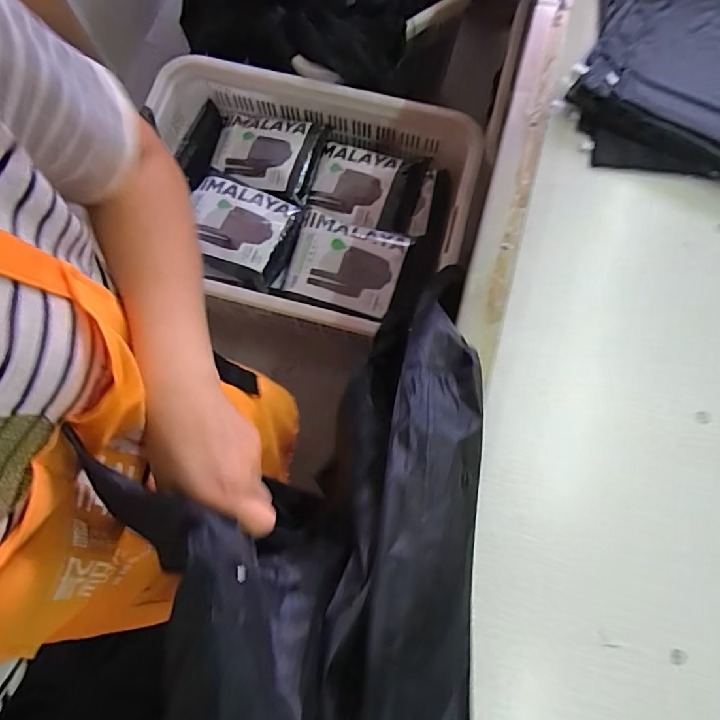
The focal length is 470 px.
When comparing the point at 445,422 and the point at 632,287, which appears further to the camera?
the point at 632,287

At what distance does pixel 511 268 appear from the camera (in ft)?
1.874

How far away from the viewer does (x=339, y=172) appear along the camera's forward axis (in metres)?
1.177

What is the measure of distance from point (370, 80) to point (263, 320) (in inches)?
25.22

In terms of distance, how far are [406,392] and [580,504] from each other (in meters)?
0.223

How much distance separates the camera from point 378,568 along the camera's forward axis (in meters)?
0.377

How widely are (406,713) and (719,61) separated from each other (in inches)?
32.79

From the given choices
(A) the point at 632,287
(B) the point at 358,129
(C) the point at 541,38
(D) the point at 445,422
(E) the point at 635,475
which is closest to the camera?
(D) the point at 445,422

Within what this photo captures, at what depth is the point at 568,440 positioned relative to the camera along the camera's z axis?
1.715 feet

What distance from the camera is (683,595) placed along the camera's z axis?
0.482 m

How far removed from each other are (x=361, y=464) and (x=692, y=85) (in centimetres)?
63.7

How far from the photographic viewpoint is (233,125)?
1264mm

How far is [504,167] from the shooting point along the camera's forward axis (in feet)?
1.958

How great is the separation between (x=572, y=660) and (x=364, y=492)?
26.1 centimetres

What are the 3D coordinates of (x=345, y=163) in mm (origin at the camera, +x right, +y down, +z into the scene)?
(-35, -489, 1182)

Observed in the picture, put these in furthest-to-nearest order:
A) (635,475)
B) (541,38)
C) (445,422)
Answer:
(541,38) > (635,475) > (445,422)

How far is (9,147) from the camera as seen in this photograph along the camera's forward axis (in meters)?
0.221

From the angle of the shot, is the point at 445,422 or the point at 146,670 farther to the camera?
the point at 146,670

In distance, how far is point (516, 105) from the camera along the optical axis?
2.092 feet

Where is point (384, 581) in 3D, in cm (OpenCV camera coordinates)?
(1.9, 17.5, 37.4)

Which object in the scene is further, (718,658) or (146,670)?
(146,670)

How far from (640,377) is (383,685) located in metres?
0.421

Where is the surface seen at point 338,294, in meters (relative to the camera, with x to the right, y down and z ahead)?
(-0.048, -0.148, 1.071)
